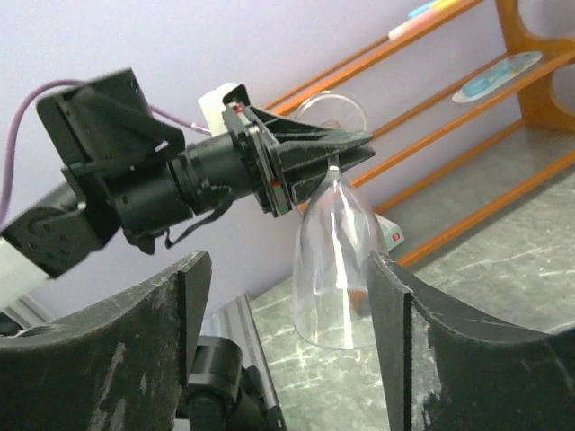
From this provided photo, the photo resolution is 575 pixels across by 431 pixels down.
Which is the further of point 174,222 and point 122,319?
point 174,222

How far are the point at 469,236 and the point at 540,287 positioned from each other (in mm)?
144

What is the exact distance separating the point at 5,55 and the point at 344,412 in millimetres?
644

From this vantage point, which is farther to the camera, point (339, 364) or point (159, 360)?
point (339, 364)

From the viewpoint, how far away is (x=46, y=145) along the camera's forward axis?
59.4 cm

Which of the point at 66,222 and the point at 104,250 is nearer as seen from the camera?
the point at 66,222

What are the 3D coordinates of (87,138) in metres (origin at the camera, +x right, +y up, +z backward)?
(-0.143, 0.055, -0.284)

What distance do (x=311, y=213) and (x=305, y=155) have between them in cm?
7.0

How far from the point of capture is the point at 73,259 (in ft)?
1.051

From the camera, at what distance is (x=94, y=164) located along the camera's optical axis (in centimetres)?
29.3

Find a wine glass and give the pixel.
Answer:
(333, 269)

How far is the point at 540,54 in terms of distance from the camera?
61.1 cm

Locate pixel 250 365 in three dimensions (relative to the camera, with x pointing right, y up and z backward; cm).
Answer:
(-5.5, -22.3, -58.0)

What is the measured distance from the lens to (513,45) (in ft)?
2.184

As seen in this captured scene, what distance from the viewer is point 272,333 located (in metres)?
0.633

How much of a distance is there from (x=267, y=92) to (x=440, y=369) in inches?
24.24

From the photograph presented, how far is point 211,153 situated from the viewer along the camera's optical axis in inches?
12.21

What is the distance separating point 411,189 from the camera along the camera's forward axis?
0.737 meters
